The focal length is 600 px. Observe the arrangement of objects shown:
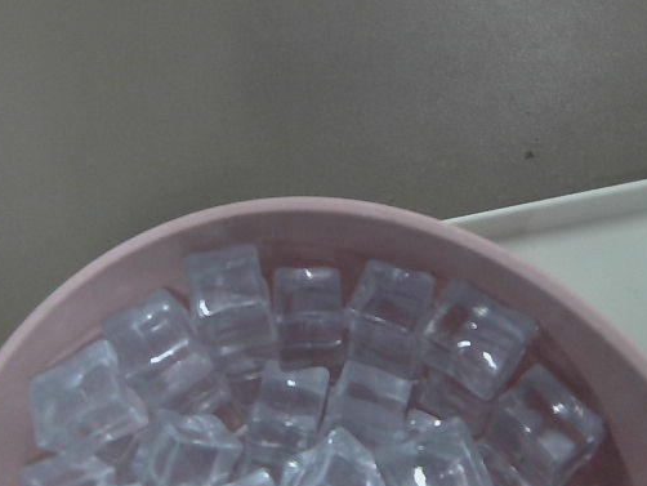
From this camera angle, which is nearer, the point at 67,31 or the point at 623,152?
the point at 623,152

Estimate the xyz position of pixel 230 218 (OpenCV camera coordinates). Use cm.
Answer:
(-2.4, -0.6, 15.6)

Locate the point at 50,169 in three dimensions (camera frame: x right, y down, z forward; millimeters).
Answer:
(-131, -36, 290)

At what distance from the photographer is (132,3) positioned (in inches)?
11.43

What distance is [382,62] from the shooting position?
0.248 metres

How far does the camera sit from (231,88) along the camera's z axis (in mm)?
267

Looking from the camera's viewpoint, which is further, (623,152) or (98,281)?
(623,152)

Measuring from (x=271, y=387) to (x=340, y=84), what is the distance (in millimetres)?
135

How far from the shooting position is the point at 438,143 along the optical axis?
236 millimetres

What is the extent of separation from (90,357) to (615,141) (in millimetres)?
193

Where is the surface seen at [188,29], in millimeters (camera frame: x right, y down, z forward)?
(-63, -100, 279)

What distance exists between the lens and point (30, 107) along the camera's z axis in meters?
0.299

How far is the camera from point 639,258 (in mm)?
207

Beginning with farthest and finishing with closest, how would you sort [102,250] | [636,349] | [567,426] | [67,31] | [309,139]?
[67,31], [102,250], [309,139], [636,349], [567,426]

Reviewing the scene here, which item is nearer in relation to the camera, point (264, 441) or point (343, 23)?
point (264, 441)

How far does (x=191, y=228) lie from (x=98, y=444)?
70mm

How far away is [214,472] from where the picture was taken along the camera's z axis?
18.2cm

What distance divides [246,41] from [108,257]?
14.5 cm

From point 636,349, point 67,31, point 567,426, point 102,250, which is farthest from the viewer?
point 67,31

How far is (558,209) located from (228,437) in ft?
0.458

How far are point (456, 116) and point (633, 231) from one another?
0.255ft

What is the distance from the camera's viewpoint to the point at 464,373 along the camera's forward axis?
0.160 meters

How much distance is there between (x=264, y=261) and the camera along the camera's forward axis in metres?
0.168
